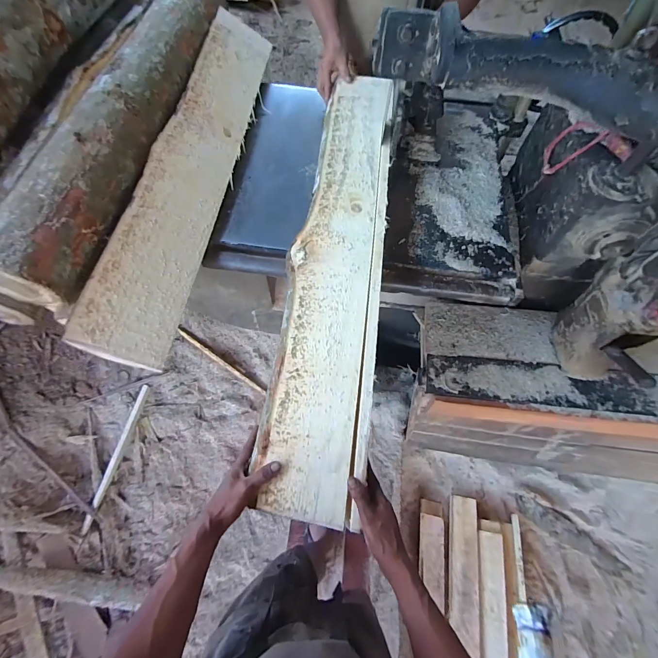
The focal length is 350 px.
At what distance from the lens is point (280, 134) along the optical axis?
1.020 meters

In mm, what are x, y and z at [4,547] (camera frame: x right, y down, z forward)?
(-931, 626, 993)

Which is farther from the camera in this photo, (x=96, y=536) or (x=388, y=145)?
(x=96, y=536)

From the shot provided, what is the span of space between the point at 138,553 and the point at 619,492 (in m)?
1.829

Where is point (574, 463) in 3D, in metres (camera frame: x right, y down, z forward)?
(0.923, 0.506, 1.299)

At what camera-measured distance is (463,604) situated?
4.016 ft

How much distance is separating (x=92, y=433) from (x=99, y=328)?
29.75 inches

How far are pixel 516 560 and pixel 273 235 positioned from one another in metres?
1.469

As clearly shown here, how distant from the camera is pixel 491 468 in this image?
4.768ft

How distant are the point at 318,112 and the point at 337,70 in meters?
0.118

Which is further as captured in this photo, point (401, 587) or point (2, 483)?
point (2, 483)

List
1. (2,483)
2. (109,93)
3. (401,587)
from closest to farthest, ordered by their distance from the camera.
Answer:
1. (401,587)
2. (109,93)
3. (2,483)

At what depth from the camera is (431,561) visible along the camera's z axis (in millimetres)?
1295

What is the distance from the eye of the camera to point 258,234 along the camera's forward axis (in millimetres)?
886

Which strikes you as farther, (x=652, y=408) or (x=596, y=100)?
(x=652, y=408)

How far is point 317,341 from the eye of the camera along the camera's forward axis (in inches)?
25.65

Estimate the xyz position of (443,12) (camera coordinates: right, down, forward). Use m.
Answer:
(0.172, -0.475, 0.518)

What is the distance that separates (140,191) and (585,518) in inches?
75.99

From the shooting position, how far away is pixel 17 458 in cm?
107.6

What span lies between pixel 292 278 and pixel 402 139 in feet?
1.880

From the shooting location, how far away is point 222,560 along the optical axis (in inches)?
46.79

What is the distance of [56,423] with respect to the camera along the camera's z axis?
3.840 feet

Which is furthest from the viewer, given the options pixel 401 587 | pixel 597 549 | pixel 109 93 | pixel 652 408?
pixel 597 549
